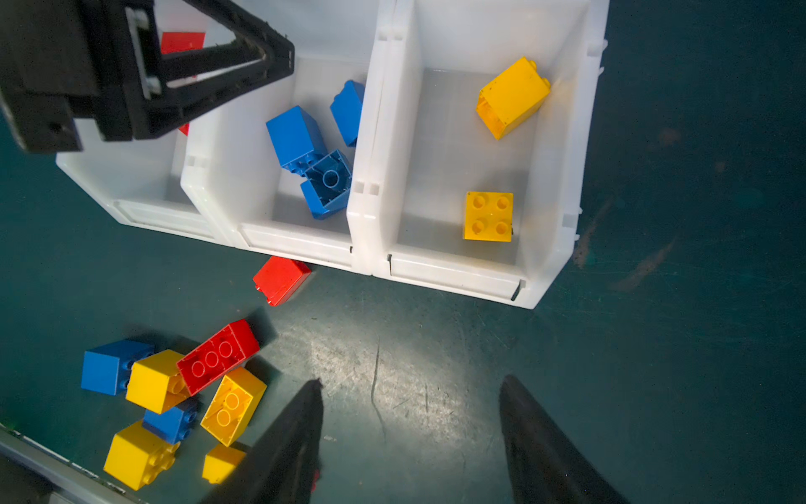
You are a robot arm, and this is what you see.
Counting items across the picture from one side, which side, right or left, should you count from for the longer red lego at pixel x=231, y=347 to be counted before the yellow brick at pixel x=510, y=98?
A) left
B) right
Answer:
A) left
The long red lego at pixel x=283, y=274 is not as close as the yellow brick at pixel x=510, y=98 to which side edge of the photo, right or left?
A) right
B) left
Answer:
A) right
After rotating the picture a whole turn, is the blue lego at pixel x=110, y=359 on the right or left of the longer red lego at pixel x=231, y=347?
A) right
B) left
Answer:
B) left
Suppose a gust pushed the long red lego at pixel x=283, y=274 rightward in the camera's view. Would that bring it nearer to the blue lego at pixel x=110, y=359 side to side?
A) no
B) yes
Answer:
A) no
